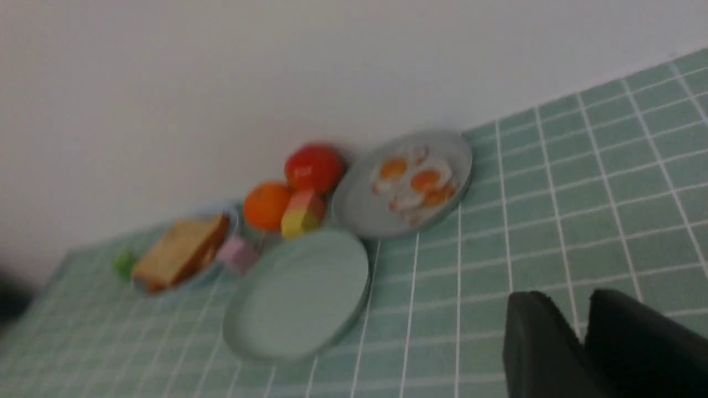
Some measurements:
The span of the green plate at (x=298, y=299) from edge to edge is 183 millimeters.
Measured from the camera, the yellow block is 616 millimeters away.
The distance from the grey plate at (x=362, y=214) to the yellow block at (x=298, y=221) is 79 millimeters.
